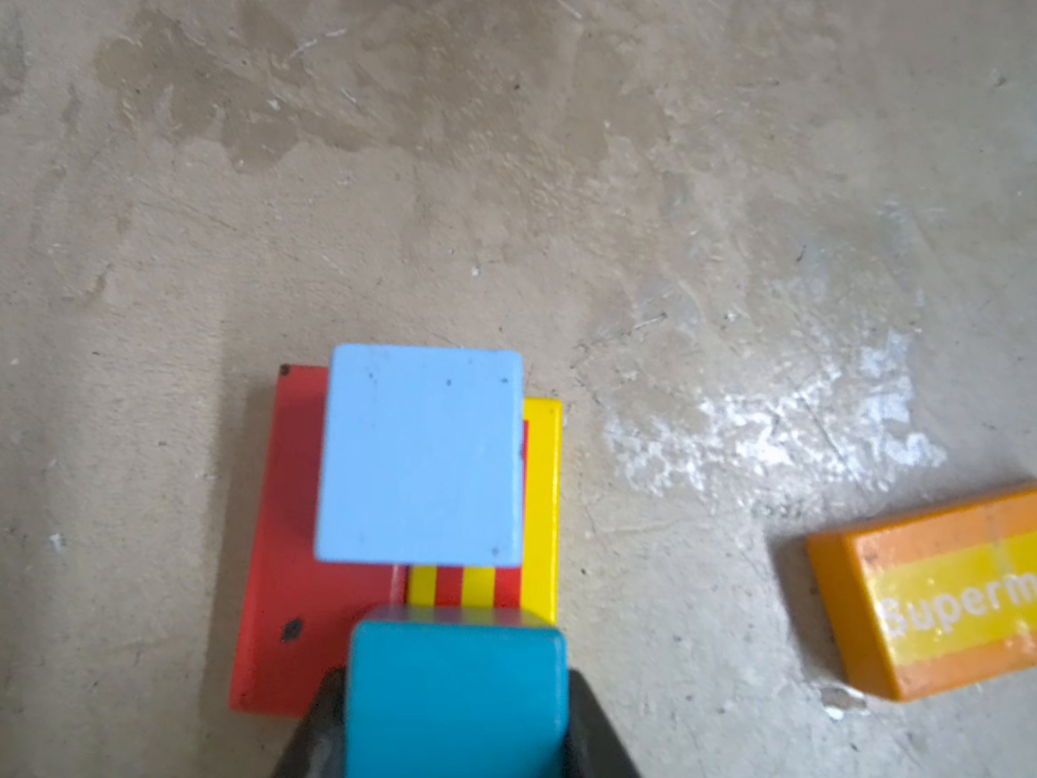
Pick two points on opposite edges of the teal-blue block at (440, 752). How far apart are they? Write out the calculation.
Actual size ≈ 2.8 cm
Edge pixels: (346, 749), (562, 757)
Apparent size = √((562 − 346)² + (757 − 749)²) = 216 px
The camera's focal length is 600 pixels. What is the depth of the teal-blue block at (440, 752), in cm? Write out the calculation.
Depth = focal length × actual size / apparent size = 600 × 2.8 / 216 = 7.8 cm
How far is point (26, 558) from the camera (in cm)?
12.5
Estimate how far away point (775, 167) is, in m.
0.151
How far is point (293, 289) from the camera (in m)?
0.141
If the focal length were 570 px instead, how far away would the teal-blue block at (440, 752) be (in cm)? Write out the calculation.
Depth = focal length × actual size / apparent size = 570 × 2.8 / 216 = 7.4 cm
